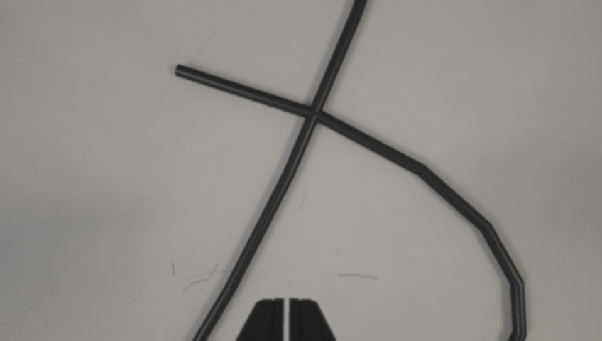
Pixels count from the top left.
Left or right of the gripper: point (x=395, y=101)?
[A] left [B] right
B
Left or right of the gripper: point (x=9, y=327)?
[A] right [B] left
B
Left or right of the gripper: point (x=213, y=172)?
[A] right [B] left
B
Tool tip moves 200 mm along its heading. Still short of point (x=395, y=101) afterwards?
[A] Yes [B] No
B
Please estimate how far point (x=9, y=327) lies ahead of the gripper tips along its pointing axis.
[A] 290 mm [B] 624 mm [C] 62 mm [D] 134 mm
C
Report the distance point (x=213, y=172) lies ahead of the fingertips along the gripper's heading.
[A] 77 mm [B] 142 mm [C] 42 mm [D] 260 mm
A
